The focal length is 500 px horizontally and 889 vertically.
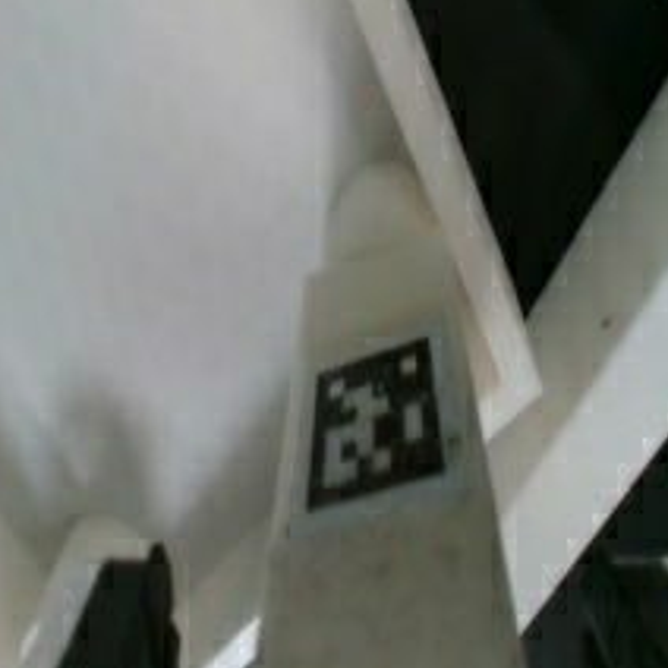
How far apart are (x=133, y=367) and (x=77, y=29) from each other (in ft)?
0.180

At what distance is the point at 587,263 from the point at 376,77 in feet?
0.192

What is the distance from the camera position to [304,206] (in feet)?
0.434

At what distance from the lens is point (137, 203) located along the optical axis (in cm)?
13.5

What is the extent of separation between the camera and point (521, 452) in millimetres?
124

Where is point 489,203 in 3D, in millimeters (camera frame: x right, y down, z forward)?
(41, -19, 129)

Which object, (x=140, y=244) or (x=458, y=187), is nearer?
(x=458, y=187)

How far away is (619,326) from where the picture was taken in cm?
11.0

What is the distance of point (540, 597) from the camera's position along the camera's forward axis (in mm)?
131

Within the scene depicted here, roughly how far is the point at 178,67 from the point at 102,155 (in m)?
0.026

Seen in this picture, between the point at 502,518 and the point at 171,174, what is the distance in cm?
9.9

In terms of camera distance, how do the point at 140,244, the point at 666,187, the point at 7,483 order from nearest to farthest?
the point at 666,187, the point at 140,244, the point at 7,483

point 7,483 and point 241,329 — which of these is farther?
point 7,483

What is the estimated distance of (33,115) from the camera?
0.426 ft

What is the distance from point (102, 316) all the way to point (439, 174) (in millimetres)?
99

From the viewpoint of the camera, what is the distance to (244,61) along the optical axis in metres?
0.122

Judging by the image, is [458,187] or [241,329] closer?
[458,187]

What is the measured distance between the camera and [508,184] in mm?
127

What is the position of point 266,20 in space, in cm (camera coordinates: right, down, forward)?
(-1.6, -4.2, 11.9)

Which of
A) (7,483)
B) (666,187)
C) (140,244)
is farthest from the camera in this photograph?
(7,483)

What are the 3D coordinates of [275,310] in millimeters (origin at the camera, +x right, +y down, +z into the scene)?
(-17, -4, 142)

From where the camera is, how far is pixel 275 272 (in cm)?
13.8
